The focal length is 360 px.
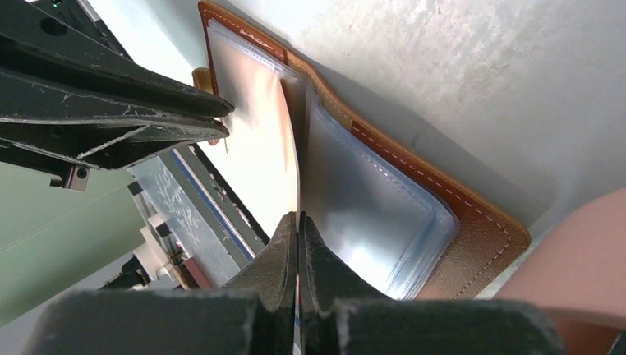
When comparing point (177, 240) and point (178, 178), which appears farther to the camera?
point (177, 240)

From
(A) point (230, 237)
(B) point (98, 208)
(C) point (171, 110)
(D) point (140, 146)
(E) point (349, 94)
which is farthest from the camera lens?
(B) point (98, 208)

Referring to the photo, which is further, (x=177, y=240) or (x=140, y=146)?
(x=177, y=240)

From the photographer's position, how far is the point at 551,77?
72mm

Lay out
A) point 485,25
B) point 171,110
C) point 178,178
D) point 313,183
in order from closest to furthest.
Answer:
point 485,25, point 313,183, point 171,110, point 178,178

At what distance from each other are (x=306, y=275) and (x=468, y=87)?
0.060 meters

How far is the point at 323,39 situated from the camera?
11.7cm

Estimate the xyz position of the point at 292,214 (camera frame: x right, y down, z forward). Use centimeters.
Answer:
(-0.8, 1.4, 13.8)

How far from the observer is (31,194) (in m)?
1.243

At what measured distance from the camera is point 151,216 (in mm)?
848

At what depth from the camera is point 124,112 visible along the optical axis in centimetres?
15.1

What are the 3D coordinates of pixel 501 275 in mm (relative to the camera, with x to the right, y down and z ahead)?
(51, 27, 97)

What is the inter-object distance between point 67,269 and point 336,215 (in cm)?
202.0

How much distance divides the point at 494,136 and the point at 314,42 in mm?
66

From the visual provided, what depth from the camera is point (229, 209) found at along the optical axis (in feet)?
1.016

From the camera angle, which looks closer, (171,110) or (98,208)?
(171,110)

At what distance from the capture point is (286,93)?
5.33 inches

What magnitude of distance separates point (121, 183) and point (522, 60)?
1659 mm

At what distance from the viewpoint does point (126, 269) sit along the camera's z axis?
97.0 cm

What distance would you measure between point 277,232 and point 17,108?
11.4 cm

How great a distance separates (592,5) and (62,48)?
0.178 meters

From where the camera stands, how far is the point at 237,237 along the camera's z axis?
0.334 meters

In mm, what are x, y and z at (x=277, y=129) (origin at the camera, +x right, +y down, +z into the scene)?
(-16, -21, 153)
